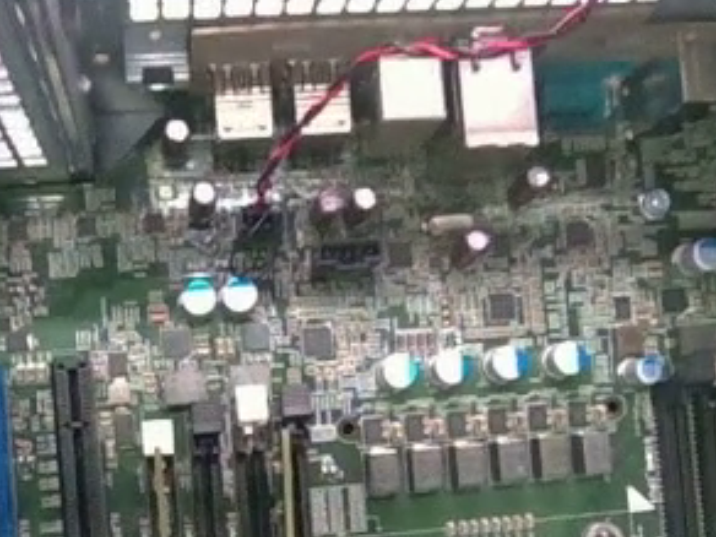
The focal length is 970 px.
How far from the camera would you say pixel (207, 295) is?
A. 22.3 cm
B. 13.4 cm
A. 22.3 cm
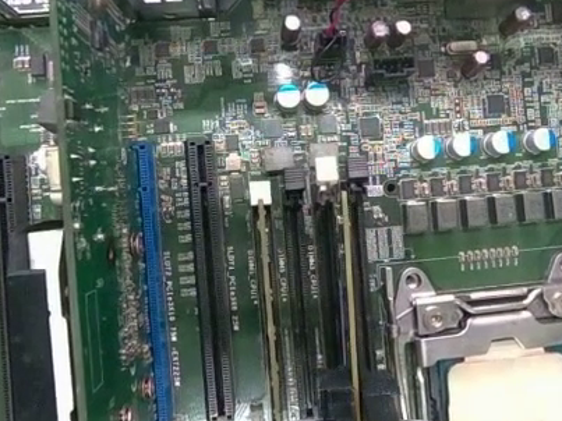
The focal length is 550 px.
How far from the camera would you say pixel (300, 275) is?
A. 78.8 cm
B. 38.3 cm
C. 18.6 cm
C. 18.6 cm
